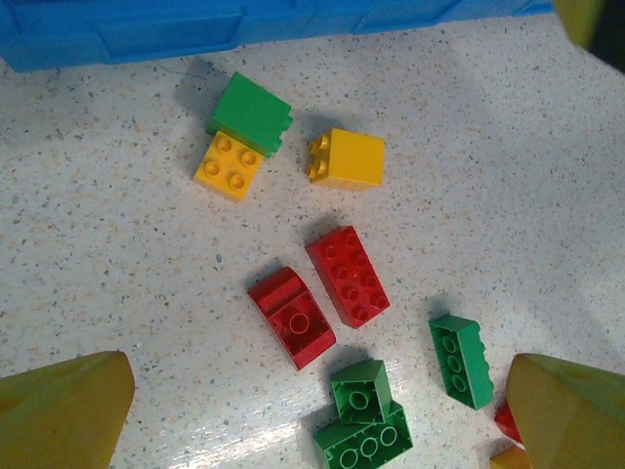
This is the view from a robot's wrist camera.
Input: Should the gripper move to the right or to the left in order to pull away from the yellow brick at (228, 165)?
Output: right
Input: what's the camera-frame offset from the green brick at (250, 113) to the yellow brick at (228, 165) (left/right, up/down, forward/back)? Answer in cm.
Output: left by 1.4 centimetres, then down by 2.9 centimetres, then forward by 0.7 centimetres
